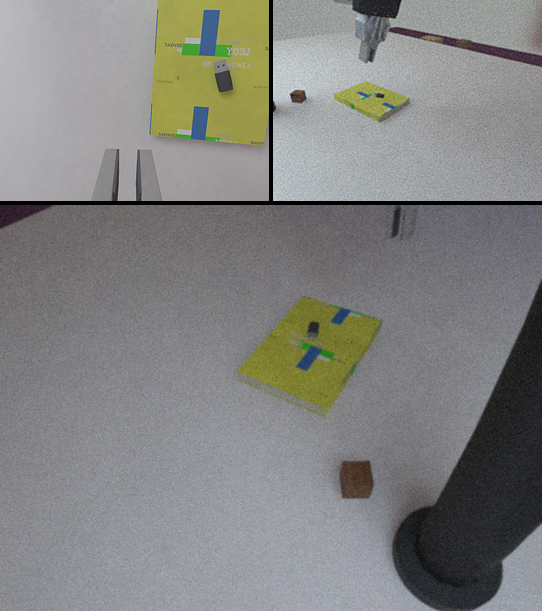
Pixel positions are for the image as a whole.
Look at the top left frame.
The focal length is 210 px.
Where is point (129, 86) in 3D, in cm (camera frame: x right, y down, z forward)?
(-0.6, -1.7, 26.1)

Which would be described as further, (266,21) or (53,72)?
(53,72)

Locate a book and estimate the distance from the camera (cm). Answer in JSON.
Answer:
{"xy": [193, 71], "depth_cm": 23.1}

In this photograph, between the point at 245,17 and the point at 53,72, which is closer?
the point at 245,17

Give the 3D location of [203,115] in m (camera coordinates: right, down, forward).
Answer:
(0.078, 0.017, 0.238)

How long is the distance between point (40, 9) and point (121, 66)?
121 millimetres

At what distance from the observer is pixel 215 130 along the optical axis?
23.9 centimetres

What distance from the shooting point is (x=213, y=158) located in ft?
0.86

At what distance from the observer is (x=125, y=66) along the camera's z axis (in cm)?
25.7

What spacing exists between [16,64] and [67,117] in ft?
0.31

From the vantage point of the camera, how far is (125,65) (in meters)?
0.26

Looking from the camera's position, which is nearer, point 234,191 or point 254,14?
point 254,14

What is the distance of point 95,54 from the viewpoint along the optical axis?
259mm

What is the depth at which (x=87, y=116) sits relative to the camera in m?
0.28

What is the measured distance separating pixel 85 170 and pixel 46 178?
60 mm

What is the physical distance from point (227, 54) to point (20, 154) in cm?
29.8

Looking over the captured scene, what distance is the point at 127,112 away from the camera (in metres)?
0.27

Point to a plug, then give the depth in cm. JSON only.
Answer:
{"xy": [222, 76], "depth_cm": 21.8}

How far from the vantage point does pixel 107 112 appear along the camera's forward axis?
0.888 ft
